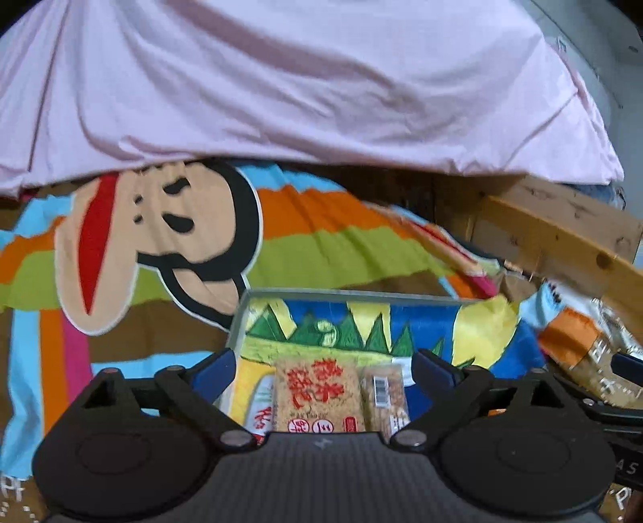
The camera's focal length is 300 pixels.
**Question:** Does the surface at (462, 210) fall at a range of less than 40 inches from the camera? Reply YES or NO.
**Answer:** YES

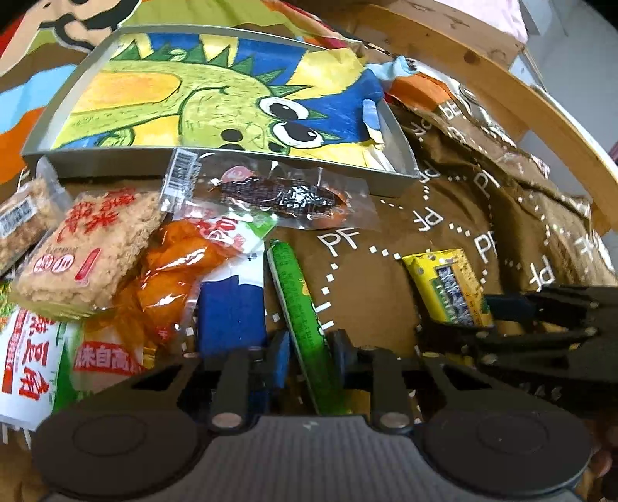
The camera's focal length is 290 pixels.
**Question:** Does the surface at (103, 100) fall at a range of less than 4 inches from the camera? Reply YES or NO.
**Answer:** NO

